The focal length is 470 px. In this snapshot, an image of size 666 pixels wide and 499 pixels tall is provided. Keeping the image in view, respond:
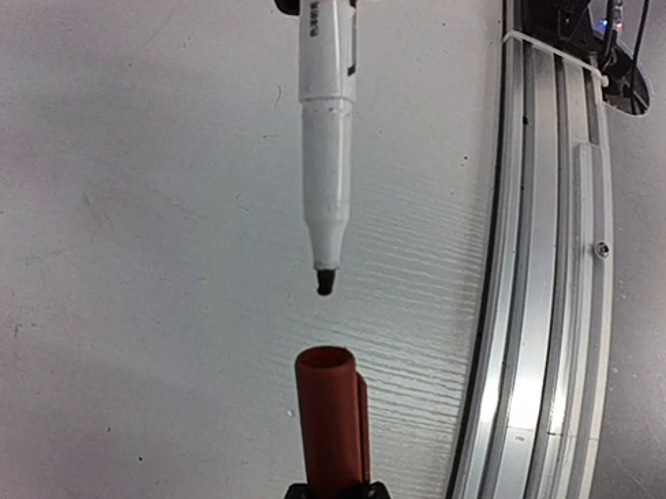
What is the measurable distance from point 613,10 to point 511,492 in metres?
0.40

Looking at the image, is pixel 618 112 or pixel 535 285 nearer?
pixel 535 285

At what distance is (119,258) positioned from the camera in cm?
23.1

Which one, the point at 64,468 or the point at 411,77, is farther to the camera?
the point at 411,77

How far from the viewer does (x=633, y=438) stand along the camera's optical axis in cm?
24.2

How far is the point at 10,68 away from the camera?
25.1cm

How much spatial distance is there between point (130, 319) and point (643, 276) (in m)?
0.33

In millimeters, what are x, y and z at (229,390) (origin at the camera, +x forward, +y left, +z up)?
(222, 52, -70)

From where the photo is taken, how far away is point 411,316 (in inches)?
9.90

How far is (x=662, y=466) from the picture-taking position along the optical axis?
0.24 m

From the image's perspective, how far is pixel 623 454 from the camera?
9.34 inches

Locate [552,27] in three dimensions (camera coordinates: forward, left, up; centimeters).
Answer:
(33.6, -18.6, 19.1)

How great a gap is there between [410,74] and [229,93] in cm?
12.3

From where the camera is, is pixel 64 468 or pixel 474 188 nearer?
pixel 64 468

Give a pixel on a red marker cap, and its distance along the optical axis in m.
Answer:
(330,416), 0.079 m

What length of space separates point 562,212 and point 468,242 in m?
0.07

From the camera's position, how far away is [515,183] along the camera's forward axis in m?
0.28

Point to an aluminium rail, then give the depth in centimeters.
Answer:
(531,353), 24.8 centimeters

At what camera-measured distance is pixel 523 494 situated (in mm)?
221
